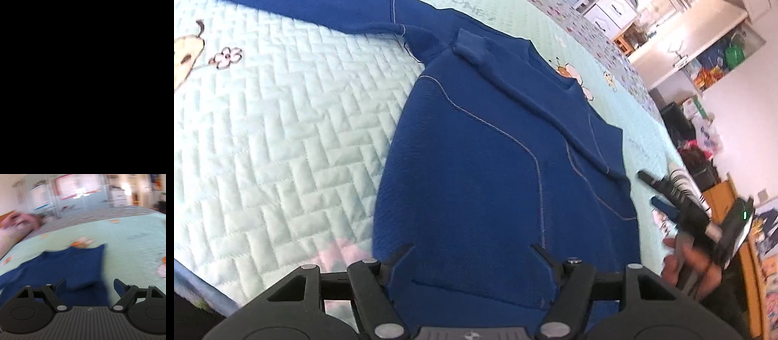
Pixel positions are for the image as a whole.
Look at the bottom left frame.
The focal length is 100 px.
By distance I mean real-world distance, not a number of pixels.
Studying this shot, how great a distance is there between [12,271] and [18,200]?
2082mm

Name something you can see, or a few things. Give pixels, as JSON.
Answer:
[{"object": "long pink bolster", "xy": [6, 235]}]

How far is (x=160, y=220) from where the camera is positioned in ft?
1.524

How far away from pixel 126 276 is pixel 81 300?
121 mm

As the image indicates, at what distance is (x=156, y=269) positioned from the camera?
7.76 inches

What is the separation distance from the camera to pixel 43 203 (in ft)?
6.547

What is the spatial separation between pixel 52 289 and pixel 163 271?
25.7 cm

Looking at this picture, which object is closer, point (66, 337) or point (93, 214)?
point (66, 337)

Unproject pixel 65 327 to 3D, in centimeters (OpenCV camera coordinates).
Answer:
(-1.1, 3.7, 4.1)

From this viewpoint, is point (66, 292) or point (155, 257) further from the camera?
point (155, 257)

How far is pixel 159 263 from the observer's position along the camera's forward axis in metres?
0.208

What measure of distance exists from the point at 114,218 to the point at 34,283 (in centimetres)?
68.6

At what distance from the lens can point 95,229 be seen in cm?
53.7

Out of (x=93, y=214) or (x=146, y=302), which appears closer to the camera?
(x=146, y=302)

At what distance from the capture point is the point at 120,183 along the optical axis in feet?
6.411

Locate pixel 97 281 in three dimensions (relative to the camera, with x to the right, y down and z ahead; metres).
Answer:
(0.033, 0.054, 0.208)

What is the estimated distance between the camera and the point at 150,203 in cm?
170.3

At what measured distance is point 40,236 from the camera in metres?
0.735
